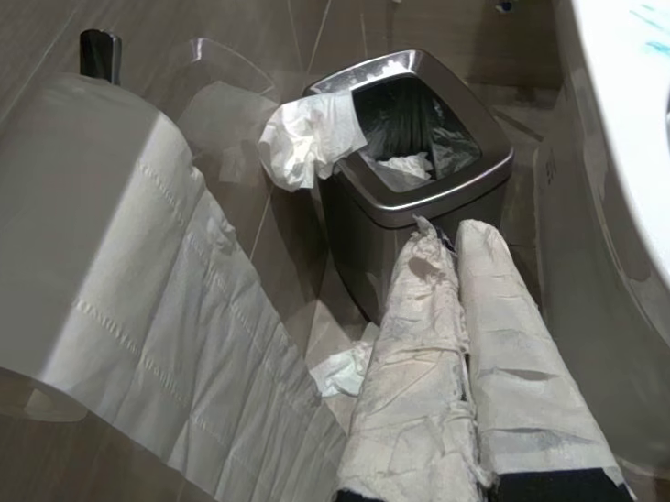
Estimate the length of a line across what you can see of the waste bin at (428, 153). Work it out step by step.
Actual size ≈ 21.9 cm
Edges: (325, 216), (491, 116)
Size in pixels = √((491 − 325)² + (216 − 116)²) = 194 px
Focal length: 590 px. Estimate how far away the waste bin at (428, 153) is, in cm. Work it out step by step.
Depth = focal length × actual size / size in pixels = 590 × 21.9 / 194 = 66.6 cm
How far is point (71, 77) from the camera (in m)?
0.200
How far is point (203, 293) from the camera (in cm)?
24.8
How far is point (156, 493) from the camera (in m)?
0.430
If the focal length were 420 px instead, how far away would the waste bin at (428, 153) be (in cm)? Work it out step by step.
Depth = focal length × actual size / size in pixels = 420 × 21.9 / 194 = 47.4 cm
